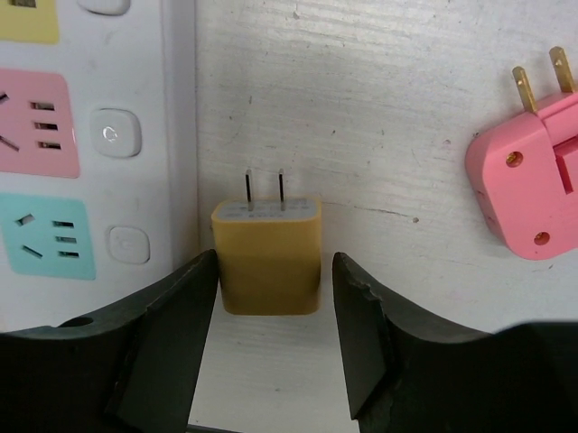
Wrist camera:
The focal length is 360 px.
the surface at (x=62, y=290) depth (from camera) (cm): 14.0
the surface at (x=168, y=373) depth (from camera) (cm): 9.2
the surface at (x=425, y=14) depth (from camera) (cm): 12.2
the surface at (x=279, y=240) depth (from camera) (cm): 13.4
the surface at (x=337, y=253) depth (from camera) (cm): 15.2
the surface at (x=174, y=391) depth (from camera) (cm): 9.7
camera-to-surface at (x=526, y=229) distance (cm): 13.5
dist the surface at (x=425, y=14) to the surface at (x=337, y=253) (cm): 9.5
